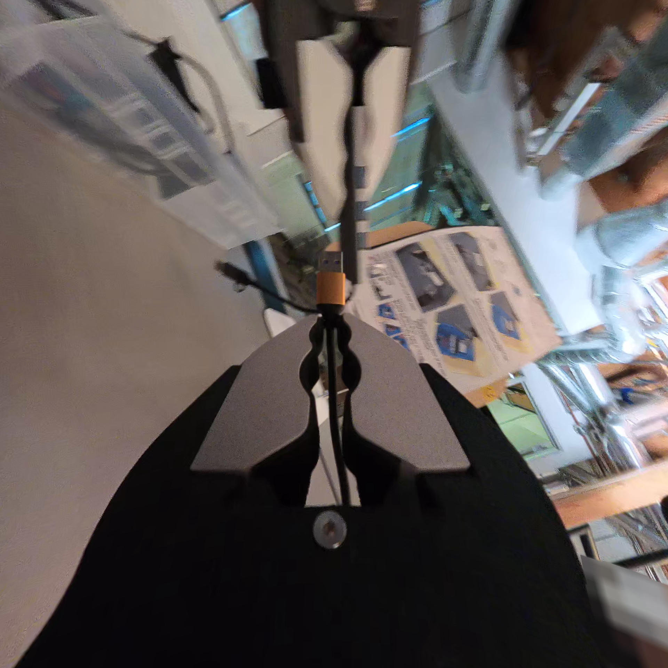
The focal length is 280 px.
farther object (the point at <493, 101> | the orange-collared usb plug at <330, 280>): point at <493, 101>
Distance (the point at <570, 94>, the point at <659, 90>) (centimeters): 78.0
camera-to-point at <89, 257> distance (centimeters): 20.3
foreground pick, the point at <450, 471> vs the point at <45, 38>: point at <450, 471>
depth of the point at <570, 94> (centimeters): 207.7
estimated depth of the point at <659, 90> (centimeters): 147.7
